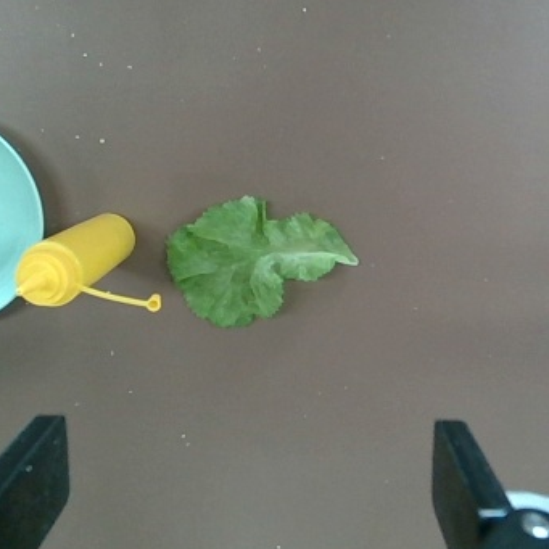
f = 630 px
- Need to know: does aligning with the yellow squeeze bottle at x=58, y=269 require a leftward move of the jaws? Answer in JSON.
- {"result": true}
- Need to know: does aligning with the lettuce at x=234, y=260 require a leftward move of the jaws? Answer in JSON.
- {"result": true}
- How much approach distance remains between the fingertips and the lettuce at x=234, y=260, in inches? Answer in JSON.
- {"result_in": 15.7}
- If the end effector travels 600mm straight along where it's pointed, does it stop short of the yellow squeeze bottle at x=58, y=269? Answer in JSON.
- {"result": false}
